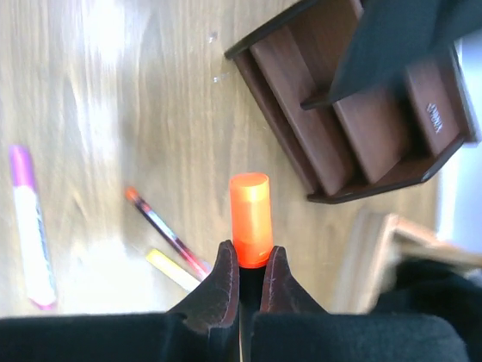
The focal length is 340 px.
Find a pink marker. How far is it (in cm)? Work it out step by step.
Position in the image: (33, 228)
Edge pixels: (21, 145), (43, 309)
Span in the image = sqrt((43 - 21)^2 + (309 - 145)^2) = 165 px
Physical span ≈ 13.0 cm
Distance from the camera = focal length * physical span / span in the image = 340 * 13.0 / 165 = 26.8 cm
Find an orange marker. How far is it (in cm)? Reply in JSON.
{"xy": [250, 215], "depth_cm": 12.1}
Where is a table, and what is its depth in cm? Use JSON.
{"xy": [97, 103], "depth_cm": 28.0}
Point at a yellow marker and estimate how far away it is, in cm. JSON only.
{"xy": [172, 269], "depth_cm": 32.3}
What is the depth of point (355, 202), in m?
0.449
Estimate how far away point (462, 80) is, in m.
0.306
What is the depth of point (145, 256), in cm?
31.0
